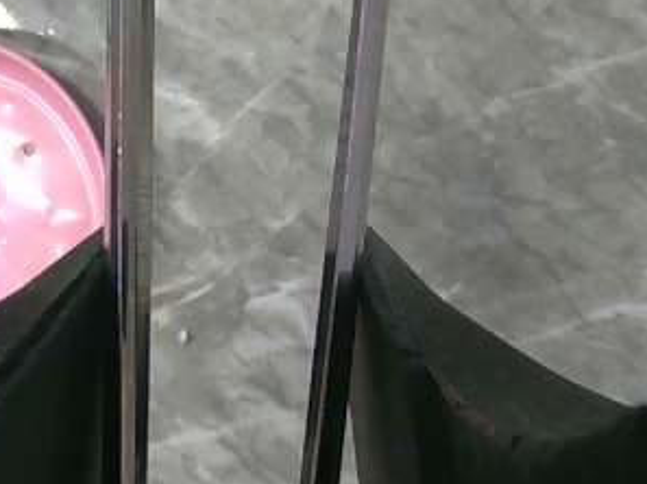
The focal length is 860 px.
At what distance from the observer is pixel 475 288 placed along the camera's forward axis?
28.8 cm

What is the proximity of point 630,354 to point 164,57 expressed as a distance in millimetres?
180

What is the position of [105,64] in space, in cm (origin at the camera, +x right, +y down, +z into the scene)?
(-7.0, -5.7, 26.9)

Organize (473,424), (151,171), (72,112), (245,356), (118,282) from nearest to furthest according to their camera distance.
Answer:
(473,424)
(118,282)
(72,112)
(151,171)
(245,356)

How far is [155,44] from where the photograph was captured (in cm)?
26.7

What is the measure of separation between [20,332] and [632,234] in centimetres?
22.9

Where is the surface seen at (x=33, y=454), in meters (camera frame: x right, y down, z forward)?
(-0.030, 0.022, 0.089)

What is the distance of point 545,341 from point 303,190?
94mm

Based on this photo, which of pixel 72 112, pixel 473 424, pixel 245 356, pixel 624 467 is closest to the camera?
pixel 624 467

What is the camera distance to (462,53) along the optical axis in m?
0.27

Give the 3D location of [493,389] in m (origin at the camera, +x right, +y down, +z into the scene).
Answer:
(0.015, 0.013, 0.082)

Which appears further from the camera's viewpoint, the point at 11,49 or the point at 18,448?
the point at 11,49

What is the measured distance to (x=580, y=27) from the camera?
264mm

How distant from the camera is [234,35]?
0.27 metres

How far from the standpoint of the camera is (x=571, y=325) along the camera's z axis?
0.29 m

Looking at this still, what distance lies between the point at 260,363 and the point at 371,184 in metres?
0.07

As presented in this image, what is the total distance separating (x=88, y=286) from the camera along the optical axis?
11.2 cm

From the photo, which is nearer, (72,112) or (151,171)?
(72,112)

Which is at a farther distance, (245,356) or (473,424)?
(245,356)

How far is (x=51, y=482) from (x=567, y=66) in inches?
8.56

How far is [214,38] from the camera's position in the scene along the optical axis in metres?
0.27

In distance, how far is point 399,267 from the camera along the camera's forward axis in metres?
0.12

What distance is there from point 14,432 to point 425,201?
0.690 feet
